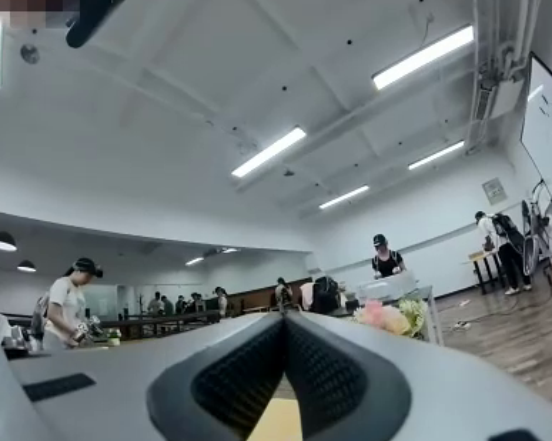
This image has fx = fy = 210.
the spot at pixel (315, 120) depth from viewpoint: 345 centimeters.
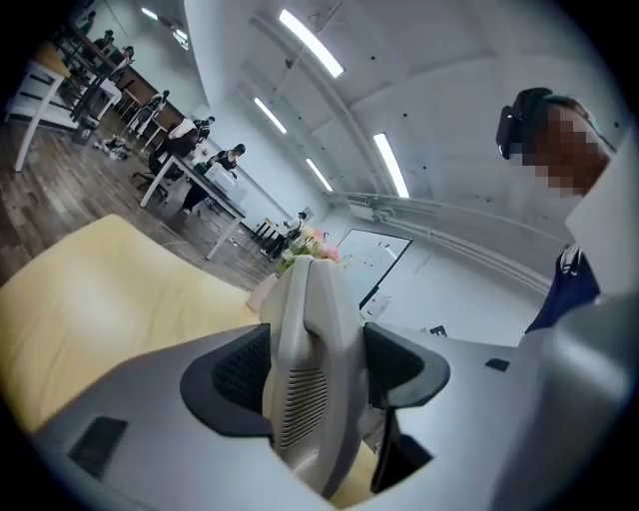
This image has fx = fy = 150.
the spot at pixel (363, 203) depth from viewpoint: 396 centimeters.
